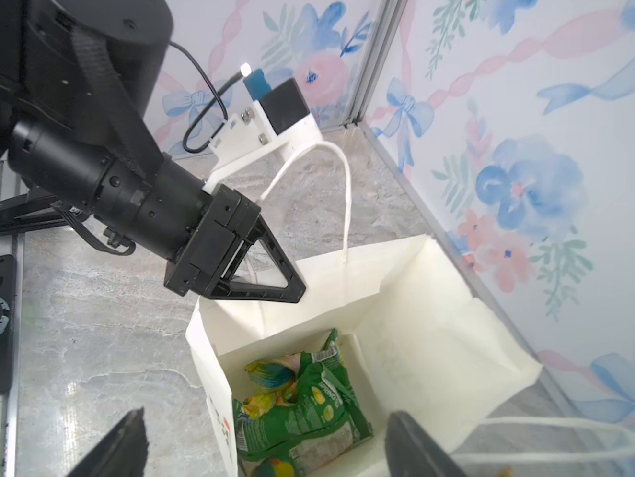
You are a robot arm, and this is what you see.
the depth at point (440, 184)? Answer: 26.9 in.
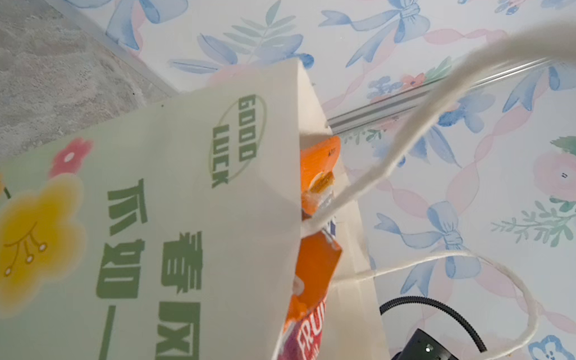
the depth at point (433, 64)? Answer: 29.8 in.
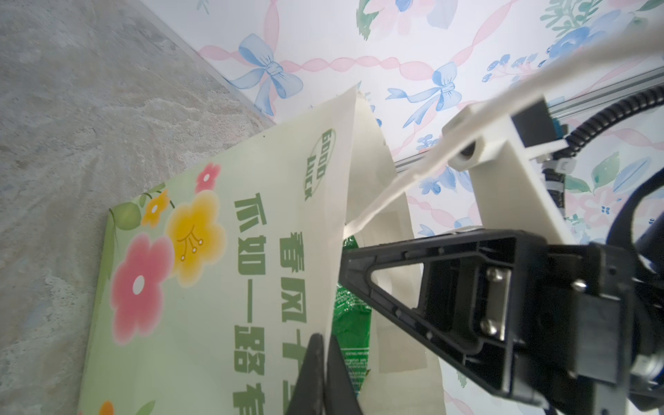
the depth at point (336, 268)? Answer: 3.6 in.
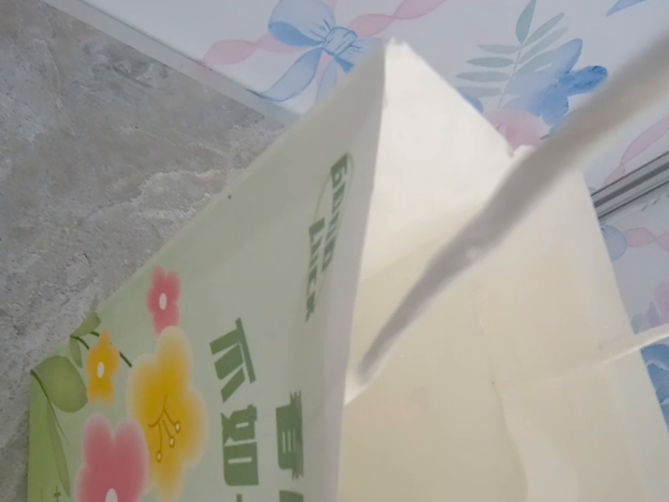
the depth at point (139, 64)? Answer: 18.1 in.
